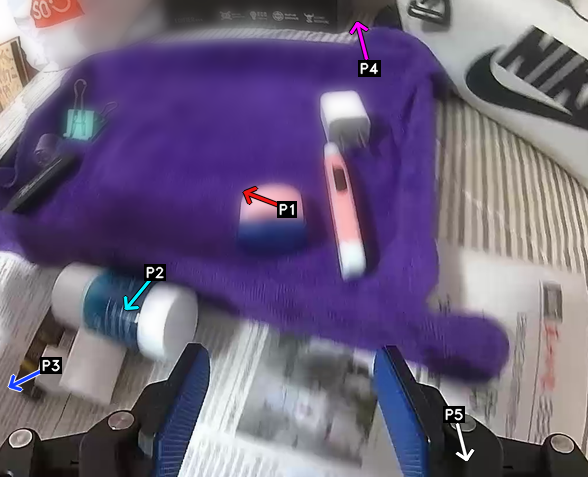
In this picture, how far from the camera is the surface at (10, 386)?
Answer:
approximately 15.8 cm
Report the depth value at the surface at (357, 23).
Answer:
approximately 35.3 cm
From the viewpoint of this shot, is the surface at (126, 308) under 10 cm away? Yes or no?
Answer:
no
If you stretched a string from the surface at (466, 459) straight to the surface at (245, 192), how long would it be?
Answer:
approximately 18.6 cm
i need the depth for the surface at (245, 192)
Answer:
approximately 21.5 cm
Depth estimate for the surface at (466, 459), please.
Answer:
approximately 5.8 cm
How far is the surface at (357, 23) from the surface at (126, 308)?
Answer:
approximately 37.7 cm
